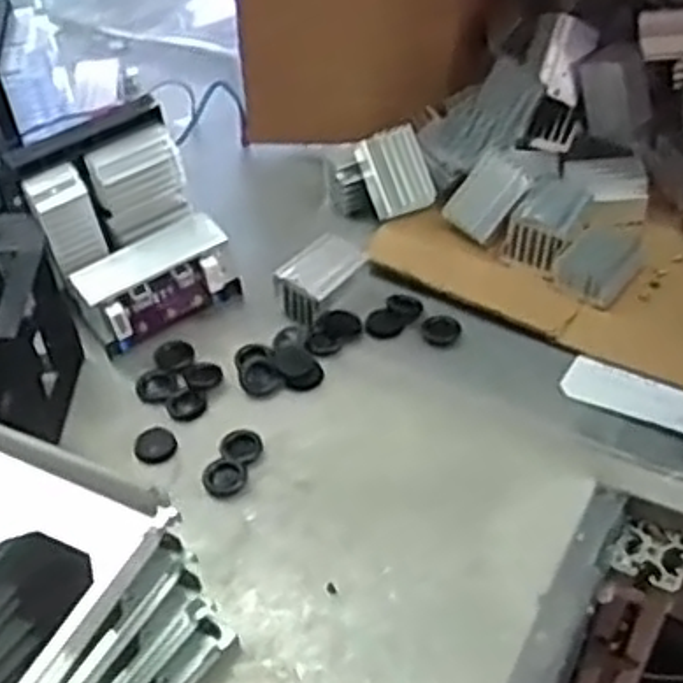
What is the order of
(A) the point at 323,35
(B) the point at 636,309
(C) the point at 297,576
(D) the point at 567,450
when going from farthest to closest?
(A) the point at 323,35
(B) the point at 636,309
(D) the point at 567,450
(C) the point at 297,576

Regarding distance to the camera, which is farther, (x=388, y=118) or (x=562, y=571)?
(x=388, y=118)

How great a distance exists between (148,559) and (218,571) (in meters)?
0.07

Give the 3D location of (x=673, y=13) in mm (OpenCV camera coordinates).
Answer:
(255, -252, 782)

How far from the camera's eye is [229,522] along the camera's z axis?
1.880 feet

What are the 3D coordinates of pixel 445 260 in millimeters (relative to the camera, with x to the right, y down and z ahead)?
(75, -58, 733)

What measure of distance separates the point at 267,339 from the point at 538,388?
179 mm

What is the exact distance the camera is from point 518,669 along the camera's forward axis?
50.3 cm

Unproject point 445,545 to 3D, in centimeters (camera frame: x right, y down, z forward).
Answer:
(5.9, 11.5, 56.4)

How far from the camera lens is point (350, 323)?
682mm

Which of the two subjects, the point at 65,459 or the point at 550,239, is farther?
the point at 550,239

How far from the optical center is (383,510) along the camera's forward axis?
580 millimetres

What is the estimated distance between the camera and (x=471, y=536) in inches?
22.48

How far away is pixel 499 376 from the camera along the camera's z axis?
65.1 cm

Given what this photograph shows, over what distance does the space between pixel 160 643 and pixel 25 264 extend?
0.777 ft

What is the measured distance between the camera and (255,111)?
0.83 metres

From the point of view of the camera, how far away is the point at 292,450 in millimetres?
611

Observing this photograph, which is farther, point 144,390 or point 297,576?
point 144,390

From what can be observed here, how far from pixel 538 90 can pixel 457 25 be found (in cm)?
7.6

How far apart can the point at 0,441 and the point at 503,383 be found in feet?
1.02

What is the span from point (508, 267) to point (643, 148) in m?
0.15

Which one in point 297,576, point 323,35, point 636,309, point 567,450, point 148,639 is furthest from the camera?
point 323,35

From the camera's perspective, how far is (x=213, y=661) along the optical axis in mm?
501
